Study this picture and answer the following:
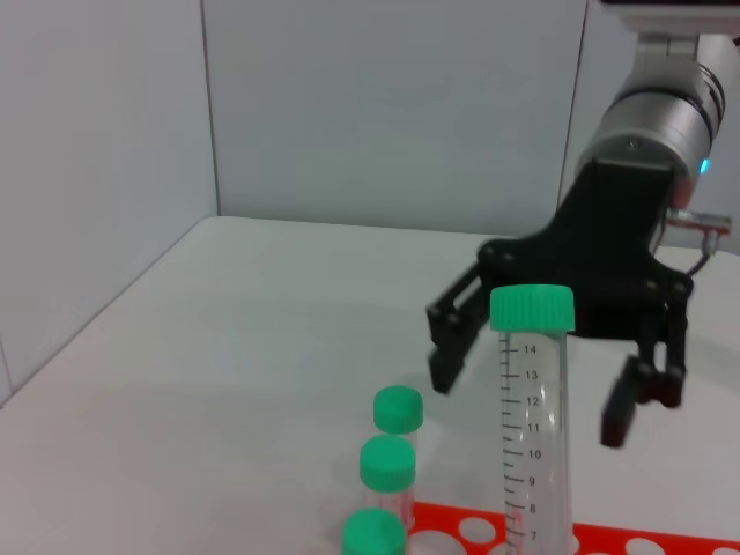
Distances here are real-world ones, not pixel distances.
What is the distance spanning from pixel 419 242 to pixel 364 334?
0.204 metres

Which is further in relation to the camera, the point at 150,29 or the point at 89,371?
the point at 150,29

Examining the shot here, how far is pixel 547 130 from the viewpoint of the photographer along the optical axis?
2.365 feet

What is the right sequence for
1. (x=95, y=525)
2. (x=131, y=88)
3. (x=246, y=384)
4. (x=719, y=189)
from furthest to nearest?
(x=719, y=189), (x=131, y=88), (x=246, y=384), (x=95, y=525)

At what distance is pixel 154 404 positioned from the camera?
18.91 inches

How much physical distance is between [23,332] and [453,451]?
30.5 cm

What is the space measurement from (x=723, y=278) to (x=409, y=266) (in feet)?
0.985

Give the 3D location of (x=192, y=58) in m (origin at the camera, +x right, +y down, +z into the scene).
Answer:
(-0.169, -0.223, 0.710)

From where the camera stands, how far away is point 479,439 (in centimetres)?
45.4

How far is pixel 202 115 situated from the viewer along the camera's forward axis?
0.750 metres

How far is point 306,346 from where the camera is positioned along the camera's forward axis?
0.552 metres

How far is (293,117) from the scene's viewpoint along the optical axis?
2.480 feet

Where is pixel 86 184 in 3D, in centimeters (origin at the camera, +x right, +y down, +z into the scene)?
(-21.3, -7.4, 54.9)

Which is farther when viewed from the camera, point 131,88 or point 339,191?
point 339,191

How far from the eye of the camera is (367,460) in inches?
10.21

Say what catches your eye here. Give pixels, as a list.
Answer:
- test tube (532, 438)

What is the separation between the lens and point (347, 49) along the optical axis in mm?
717

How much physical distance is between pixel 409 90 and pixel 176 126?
23.7 cm
